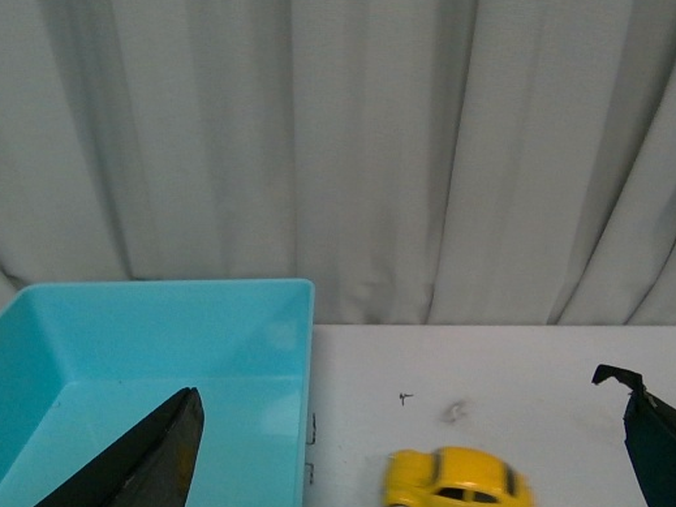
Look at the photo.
(1) I need to know: is the point at (426, 179) over 200 millimetres from the camera?
(A) Yes
(B) No
Solution: A
(2) Can you see whether the point at (611, 343) or the point at (466, 451) is farther from the camera?
(A) the point at (611, 343)
(B) the point at (466, 451)
Solution: A
(3) Which is more close to camera, the point at (610, 86) or the toy located at (459, 489)?
(A) the toy located at (459, 489)
(B) the point at (610, 86)
Solution: A
(4) How far off is the point at (487, 505) from whoever took this picture?
(A) 488 millimetres
(B) 329 millimetres
(C) 723 millimetres
Solution: B
(5) Please determine whether the point at (396, 137) is closer to the camera than the point at (399, 336).
(A) No
(B) Yes
Solution: B
(6) how far apart the point at (426, 179) and the point at (396, 137)
(A) 47 millimetres
(B) 21 millimetres
(C) 101 millimetres
(D) 10 millimetres
Solution: A
(7) dist the toy located at (459, 489) to the point at (611, 343)?
(A) 934 millimetres
(B) 290 millimetres
(C) 520 millimetres
(D) 1678 millimetres
Solution: B
(8) Estimate the real-world distance between the point at (399, 336) and the point at (487, 505).
(A) 226 millimetres
(B) 494 millimetres
(C) 103 millimetres
Solution: A
